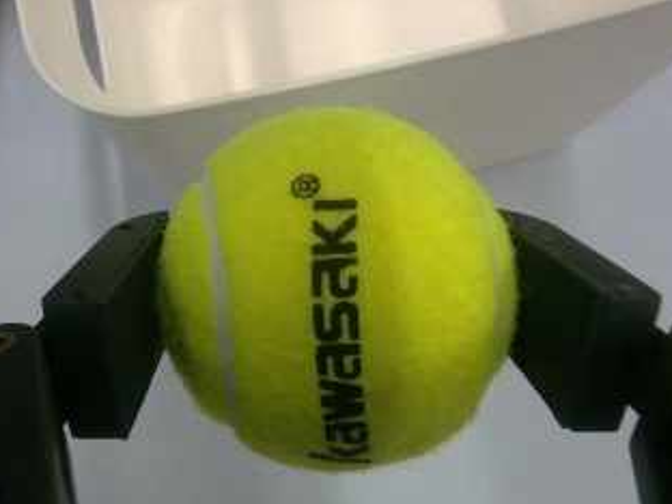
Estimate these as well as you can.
[INFO] camera depth of pixel 431,61 (cm): 13
[INFO] distance between the yellow tennis ball at 339,289 and the bin at 505,113 (cm): 15
[INFO] deeper object, pixel 446,266 vs the bin at 505,113: bin at 505,113
[INFO] the yellow tennis ball at 339,289 range from camera (cm): 7
[INFO] pixel 132,246 z distance from camera (cm): 8
